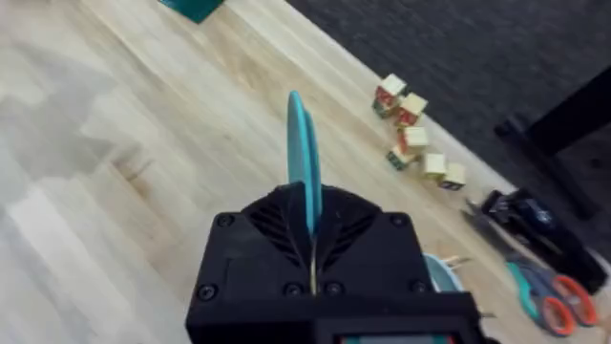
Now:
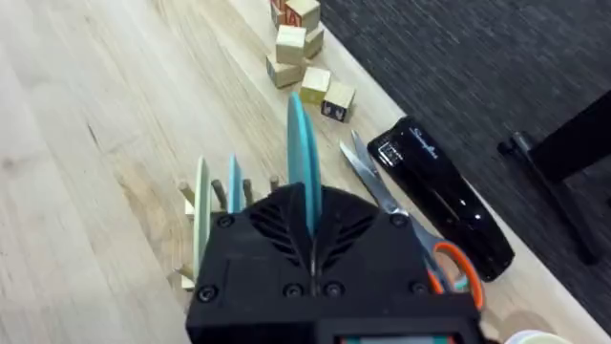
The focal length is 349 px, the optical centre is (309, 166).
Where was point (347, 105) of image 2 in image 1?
[463, 181]
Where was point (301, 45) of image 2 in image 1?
[426, 144]
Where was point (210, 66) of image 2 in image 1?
[341, 161]
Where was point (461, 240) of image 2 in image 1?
[571, 272]
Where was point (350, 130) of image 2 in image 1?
[463, 196]
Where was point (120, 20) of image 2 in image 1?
[254, 132]
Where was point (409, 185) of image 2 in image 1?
[521, 235]
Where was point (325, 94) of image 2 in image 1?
[444, 174]
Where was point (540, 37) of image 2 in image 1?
[513, 19]
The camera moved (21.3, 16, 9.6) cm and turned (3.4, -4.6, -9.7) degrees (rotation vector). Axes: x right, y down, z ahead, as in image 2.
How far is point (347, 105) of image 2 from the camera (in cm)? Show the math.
Same point in image 1: (463, 181)
Lens distortion: small
Corrected for the turn = (463, 181) rotated by (-3.4, 4.6, 9.7) degrees = (492, 232)
Shift in x = 492 − 347 = 145 px
Pixels from centre = 492 − 309 = 183 px
Depth = (focal length × move right − pixels from centre × move ahead) ÷ shift = (349 × 21.3 − 183 × 9.6) ÷ 145 = (7433.7 − 1756.8) ÷ 145 = 5676.9 ÷ 145 = 39.2 cm
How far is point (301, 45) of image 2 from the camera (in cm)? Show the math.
Same point in image 1: (426, 144)
Lens distortion: small
Corrected for the turn = (426, 144) rotated by (-3.4, 4.6, 9.7) degrees = (458, 187)
Shift in x = 458 − 301 = 157 px
Pixels from centre = 458 − 309 = 149 px
Depth = (focal length × move right − pixels from centre × move ahead) ÷ shift = (349 × 21.3 − 149 × 9.6) ÷ 157 = (7433.7 − 1430.4) ÷ 157 = 6003.3 ÷ 157 = 38.2 cm
